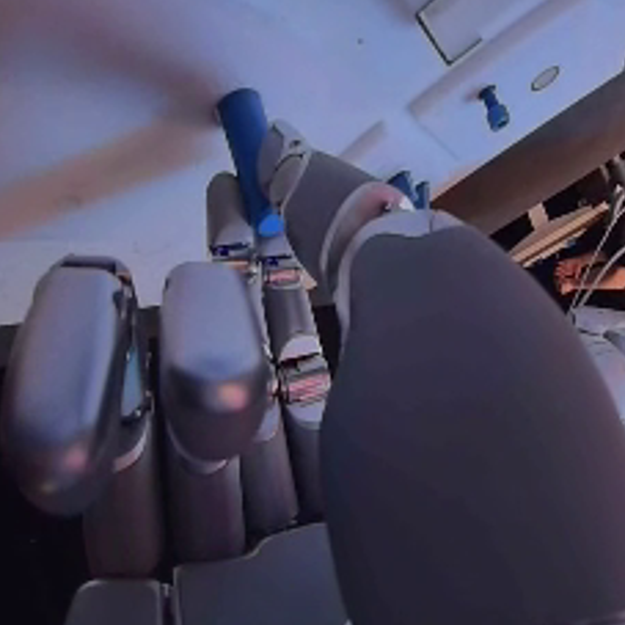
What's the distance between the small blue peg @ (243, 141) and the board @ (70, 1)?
66 mm.
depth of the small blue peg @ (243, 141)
120 mm.
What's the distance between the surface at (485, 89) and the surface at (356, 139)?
81 mm.
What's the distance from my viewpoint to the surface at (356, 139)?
200 mm.
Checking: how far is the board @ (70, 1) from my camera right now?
78 mm.
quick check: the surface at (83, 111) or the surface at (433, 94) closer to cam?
The surface at (83, 111).
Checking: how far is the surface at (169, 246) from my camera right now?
222 mm.
